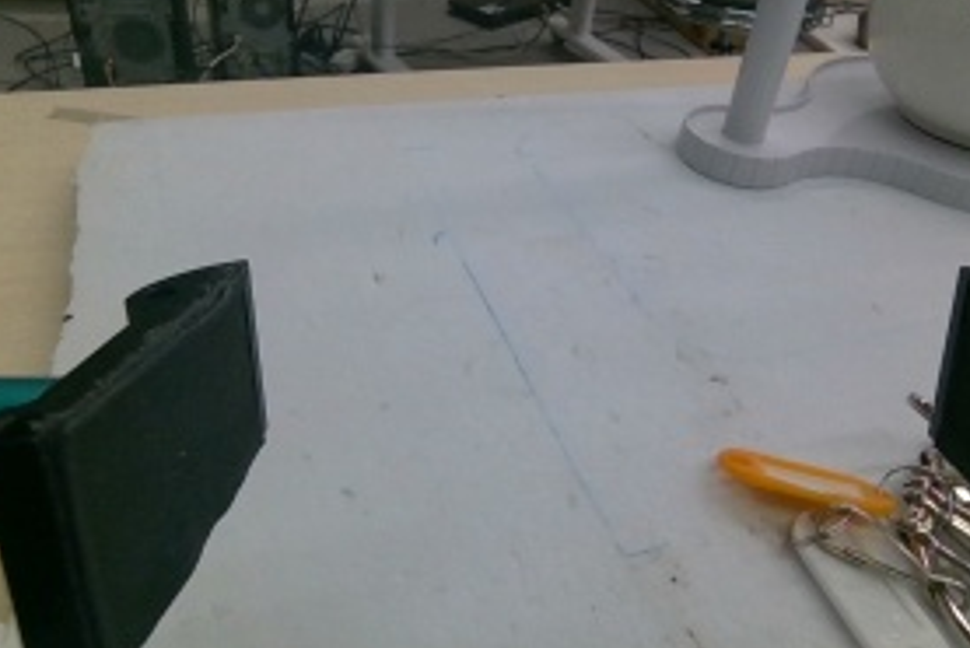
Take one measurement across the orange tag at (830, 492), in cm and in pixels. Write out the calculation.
Physical size ≈ 4.8 cm
Edges: (718, 466), (895, 508)
Size in the image = √((895 - 718)² + (508 - 466)²) = 182 px
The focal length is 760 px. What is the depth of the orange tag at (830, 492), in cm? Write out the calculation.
Depth = focal length × physical size / size in the image = 760 × 4.8 / 182 = 20.0 cm
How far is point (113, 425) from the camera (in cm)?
6.1
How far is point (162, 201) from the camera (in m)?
0.296
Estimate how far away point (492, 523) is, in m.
0.197
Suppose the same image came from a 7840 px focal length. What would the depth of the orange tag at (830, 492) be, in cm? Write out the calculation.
Depth = focal length × physical size / size in the image = 7840 × 4.8 / 182 = 206.8 cm
